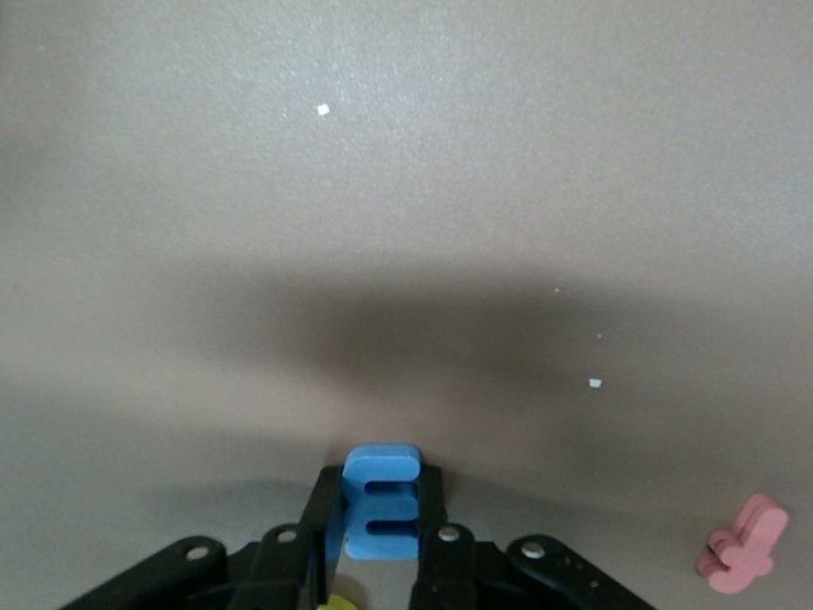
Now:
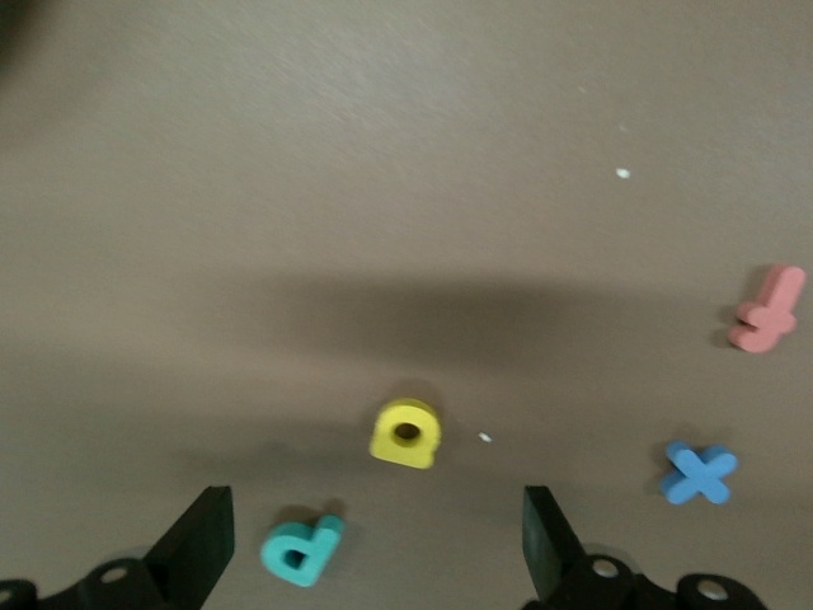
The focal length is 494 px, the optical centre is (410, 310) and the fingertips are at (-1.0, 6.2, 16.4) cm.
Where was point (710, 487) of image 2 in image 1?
out of view
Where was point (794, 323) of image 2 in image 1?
[771, 566]
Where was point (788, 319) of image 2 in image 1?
[765, 562]
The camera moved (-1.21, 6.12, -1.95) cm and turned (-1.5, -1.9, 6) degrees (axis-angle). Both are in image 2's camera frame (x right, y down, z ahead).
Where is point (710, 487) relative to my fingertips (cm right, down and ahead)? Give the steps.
Match in image 1: out of view, so can't triangulate
Estimated depth ≈ 19.1 cm
Right of the camera ≈ 11.8 cm
Down from the camera ≈ 6.9 cm
From the fingertips = (right, down, depth) − fingertips = (11.8, 6.9, 19.1) − (-1.0, 6.2, 16.4) = (12.8, 0.7, 2.7) cm
Would the fingertips close on that exact spot? no
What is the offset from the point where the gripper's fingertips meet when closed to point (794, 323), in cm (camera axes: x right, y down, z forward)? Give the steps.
Match in image 1: (771, 566)
Lens distortion: small
With the camera's turn undone = (771, 566) rotated by (1.5, 1.9, -6) degrees = (817, 516)
Parallax in y = 516 − 323 = 193 px
Pixels from centre = 516 − 310 = 206 px
Depth = (focal length × move down − pixels from centre × move ahead) / parallax = (494 × 6.12 − 206 × (-1.95)) / 193 = (3023.28 − (-401.7)) / 193 = 3424.98 / 193 = 17.7 cm
Right of the camera = (x − centre x) × depth / focal length = (794 − 410) × 17.7 / 494 = 13.8 cm
Down from the camera = (y − centre y) × depth / focal length = (323 − 310) × 17.7 / 494 = 0.5 cm
From the fingertips = (right, down, depth) − fingertips = (13.8, 0.5, 17.7) − (-1.0, 6.2, 16.4) = (14.8, -5.7, 1.3) cm
Would the fingertips close on that exact spot? no
